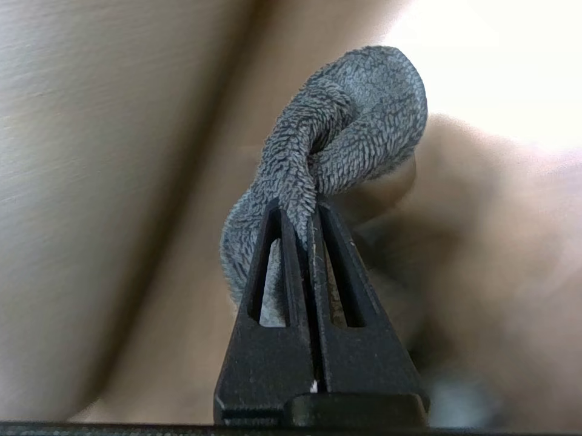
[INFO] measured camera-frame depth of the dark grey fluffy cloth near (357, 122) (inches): 5
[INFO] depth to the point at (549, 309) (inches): 7
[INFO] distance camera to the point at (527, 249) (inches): 7
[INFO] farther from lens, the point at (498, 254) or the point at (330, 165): point at (498, 254)
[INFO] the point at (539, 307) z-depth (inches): 7
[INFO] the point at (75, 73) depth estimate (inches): 6
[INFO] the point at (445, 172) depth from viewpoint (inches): 7
